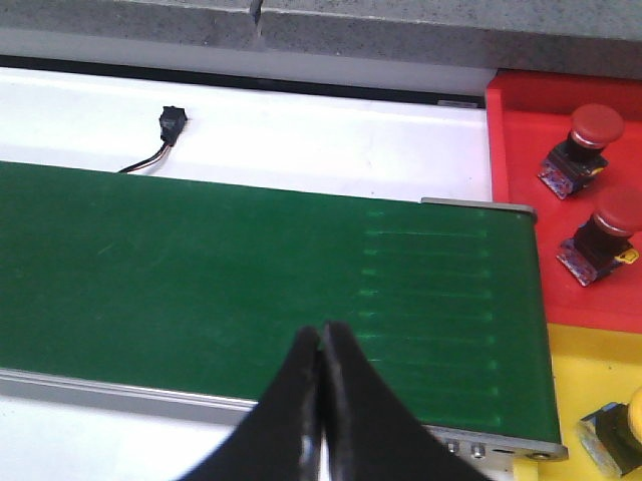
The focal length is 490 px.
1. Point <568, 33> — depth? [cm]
39.8 cm.
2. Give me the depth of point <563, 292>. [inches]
14.7 in.
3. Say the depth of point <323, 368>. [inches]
3.7 in.
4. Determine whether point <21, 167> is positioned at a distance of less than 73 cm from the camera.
Yep.
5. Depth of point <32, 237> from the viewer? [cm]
33.2 cm.
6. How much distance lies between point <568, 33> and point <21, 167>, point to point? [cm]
43.2 cm.
